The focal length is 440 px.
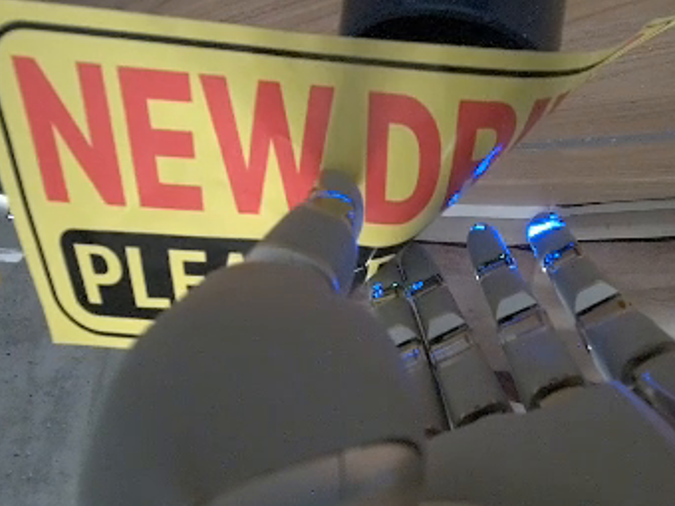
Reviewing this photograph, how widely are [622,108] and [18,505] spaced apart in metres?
1.10

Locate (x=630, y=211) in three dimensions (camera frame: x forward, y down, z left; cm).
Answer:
(49.6, -4.9, -36.0)

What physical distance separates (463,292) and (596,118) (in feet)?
1.01

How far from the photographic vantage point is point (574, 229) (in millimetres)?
537

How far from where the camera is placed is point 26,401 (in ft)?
2.92

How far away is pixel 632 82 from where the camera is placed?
0.998 ft

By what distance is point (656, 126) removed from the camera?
1.131ft

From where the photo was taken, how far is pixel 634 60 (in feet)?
0.93

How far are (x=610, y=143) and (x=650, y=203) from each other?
15.5cm

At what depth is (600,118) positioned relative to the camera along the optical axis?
35.4cm

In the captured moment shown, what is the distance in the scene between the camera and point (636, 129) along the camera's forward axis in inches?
14.08

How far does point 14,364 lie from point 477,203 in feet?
2.78

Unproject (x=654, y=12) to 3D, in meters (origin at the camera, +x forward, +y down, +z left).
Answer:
(0.245, -0.129, -0.186)

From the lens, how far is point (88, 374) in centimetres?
96.9

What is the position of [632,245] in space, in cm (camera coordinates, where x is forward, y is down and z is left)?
(47.3, -1.0, -34.9)

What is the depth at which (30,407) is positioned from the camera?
893 mm
